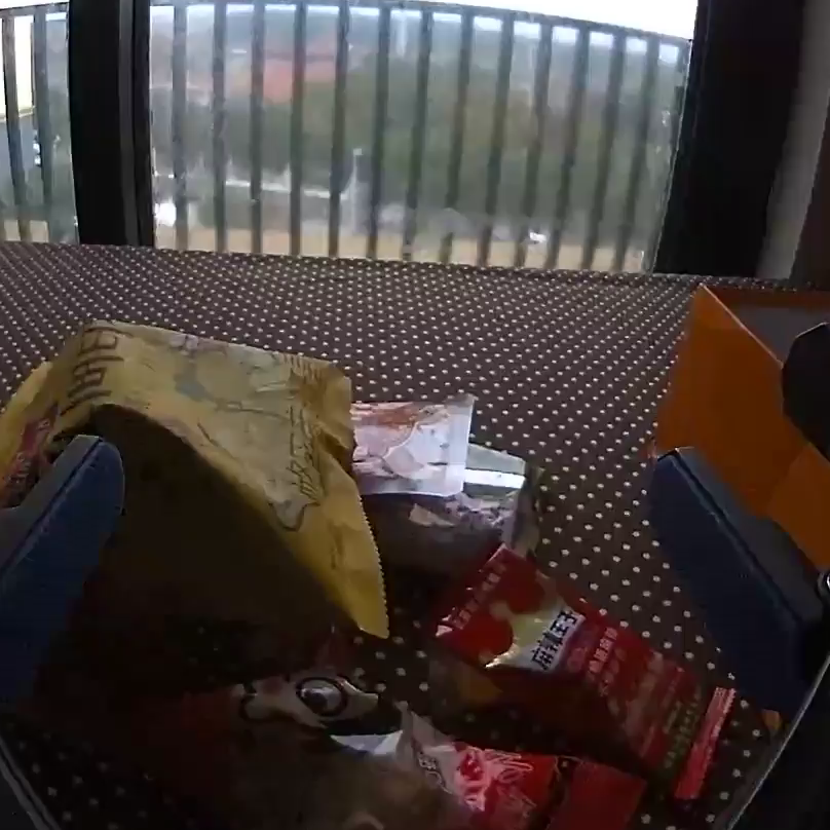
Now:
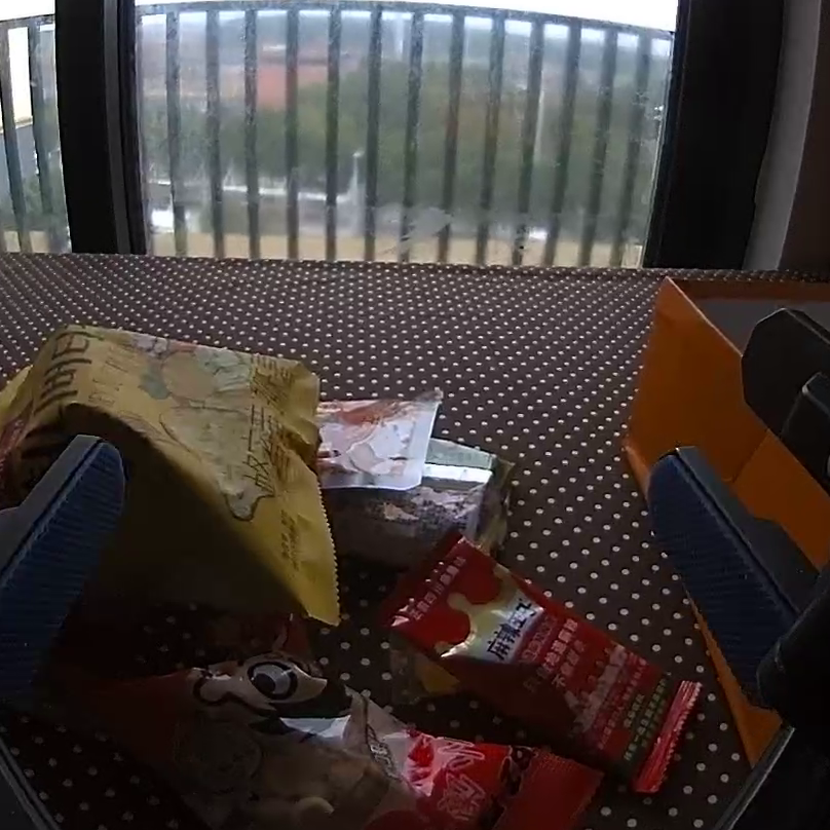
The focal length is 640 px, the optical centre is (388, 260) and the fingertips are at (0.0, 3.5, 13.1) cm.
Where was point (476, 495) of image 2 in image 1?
[510, 501]
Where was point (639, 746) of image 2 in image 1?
[678, 753]
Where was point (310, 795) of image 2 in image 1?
[359, 813]
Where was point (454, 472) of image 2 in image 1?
[490, 477]
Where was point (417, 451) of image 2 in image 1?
[456, 456]
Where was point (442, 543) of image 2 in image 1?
[481, 551]
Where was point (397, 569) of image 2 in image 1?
[436, 577]
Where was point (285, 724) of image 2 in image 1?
[337, 742]
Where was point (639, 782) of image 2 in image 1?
[678, 788]
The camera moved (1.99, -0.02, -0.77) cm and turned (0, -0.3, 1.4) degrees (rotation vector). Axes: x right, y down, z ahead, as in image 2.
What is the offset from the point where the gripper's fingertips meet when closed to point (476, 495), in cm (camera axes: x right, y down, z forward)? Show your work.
Same point in image 1: (510, 501)
Lens distortion: too large to triangulate
Estimated depth ≈ 28.9 cm
Right of the camera ≈ 4.2 cm
Down from the camera ≈ 11.2 cm
Offset = (right, down, depth) - fingertips = (4.2, 11.2, 28.9) - (0.0, 3.5, 13.1) = (4.2, 7.7, 15.8) cm
Would closing now pinch that exact spot? no
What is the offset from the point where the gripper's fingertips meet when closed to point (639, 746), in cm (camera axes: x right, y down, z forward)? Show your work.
Same point in image 1: (678, 753)
Lens distortion: too large to triangulate
Estimated depth ≈ 17.1 cm
Right of the camera ≈ 9.2 cm
Down from the camera ≈ 17.9 cm
Offset = (right, down, depth) - fingertips = (9.2, 17.9, 17.1) - (0.0, 3.5, 13.1) = (9.2, 14.4, 4.0) cm
Would closing now pinch that exact spot? no
